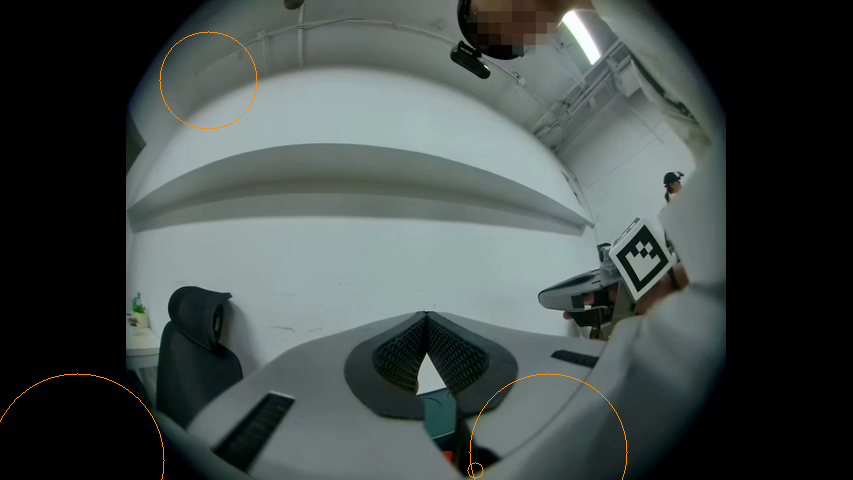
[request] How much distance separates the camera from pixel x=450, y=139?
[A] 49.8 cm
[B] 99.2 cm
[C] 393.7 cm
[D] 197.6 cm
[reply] A
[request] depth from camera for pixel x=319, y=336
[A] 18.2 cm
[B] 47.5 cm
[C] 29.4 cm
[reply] C
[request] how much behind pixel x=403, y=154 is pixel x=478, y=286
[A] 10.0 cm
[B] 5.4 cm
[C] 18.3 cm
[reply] A
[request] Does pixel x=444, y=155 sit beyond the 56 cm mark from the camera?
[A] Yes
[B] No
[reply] B
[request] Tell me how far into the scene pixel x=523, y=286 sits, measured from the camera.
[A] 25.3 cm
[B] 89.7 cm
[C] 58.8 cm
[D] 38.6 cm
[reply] C
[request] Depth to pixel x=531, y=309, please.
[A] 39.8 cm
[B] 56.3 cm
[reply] B
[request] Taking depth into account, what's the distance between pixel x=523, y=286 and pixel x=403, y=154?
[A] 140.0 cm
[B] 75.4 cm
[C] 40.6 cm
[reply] B
